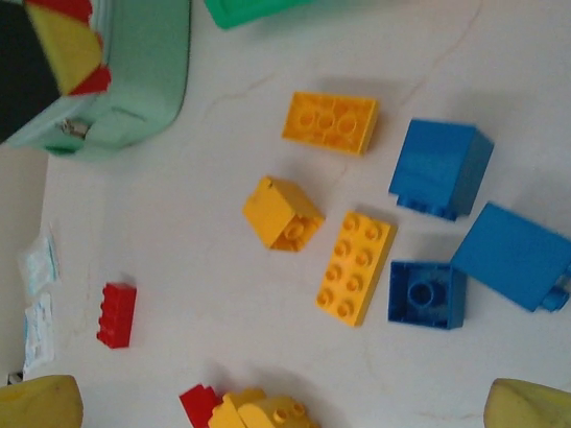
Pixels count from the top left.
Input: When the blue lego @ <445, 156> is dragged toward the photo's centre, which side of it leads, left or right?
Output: Left
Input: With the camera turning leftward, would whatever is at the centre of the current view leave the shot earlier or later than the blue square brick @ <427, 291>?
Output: Later
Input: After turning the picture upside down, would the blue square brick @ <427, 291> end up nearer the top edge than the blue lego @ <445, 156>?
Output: Yes
